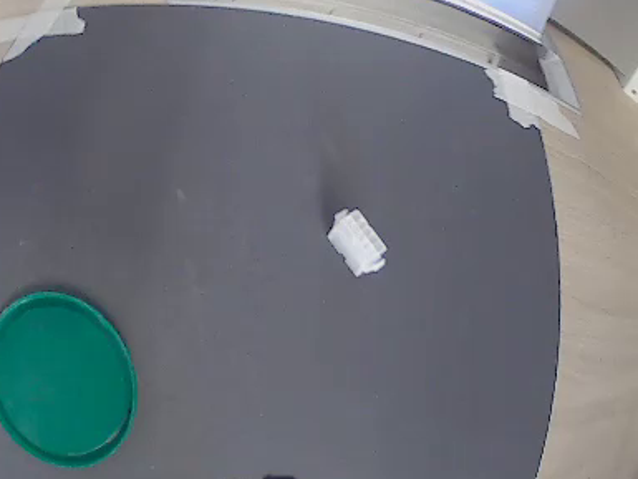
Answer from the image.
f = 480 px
Say the depth of the lid at pixel (60, 377). I need it in inches. Reply in plain English.
From the viewpoint of this photo, the lid at pixel (60, 377) is 7.0 inches away.

Is the terminal at pixel (358, 241) more than 15 inches from where the picture was taken? Return a boolean.
false

Not the pixel distance, the real one: how far is the lid at pixel (60, 377) from the terminal at pixel (358, 241) (inches)? Reply in plain English.
The actual distance between the lid at pixel (60, 377) and the terminal at pixel (358, 241) is close to 6.0 inches.

What's the spatial distance between pixel (512, 287) and pixel (342, 367) (inches)? Reply in plain English.
distance from pixel (512, 287) to pixel (342, 367) is roughly 4.3 inches

So how far away from us is pixel (529, 50) in this picture (inches)? Reply in plain English.
The camera is separated from pixel (529, 50) by 13.7 inches.

Find the depth of pixel (597, 387). I need it in inches. Reply in plain English.
The camera is separated from pixel (597, 387) by 9.2 inches.

Of pixel (342, 367) and pixel (141, 15), which sits deeper in the scene? Reply in plain English.
Comparing pixel (141, 15) and pixel (342, 367), the more distant object is pixel (141, 15).

I'd like the distance from the camera to pixel (512, 287). I need it in inches. Reply in plain English.
Pixel (512, 287) has a depth from the camera of 9.5 inches.

